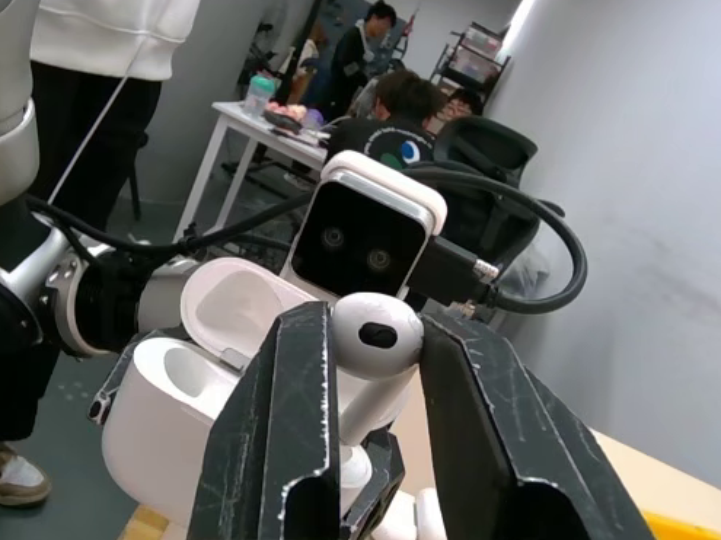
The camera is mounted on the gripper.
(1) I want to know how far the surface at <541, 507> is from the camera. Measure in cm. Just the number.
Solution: 6
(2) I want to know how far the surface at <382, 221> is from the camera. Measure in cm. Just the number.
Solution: 19
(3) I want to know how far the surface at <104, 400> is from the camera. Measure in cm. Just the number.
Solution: 14
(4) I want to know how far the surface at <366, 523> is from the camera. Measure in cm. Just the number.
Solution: 14
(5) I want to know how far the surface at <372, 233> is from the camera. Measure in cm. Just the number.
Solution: 19
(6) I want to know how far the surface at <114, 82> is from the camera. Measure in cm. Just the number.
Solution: 84
